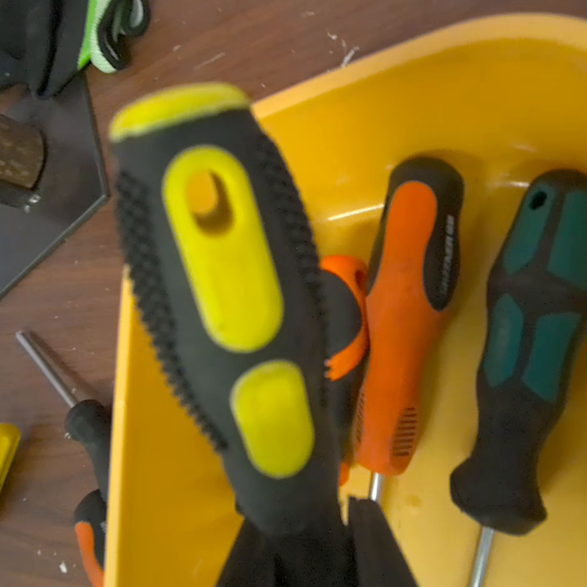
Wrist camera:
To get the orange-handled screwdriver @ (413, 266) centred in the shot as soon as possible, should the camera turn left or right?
Right
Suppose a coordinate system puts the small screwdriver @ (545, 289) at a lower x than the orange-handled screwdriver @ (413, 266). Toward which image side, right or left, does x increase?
Left
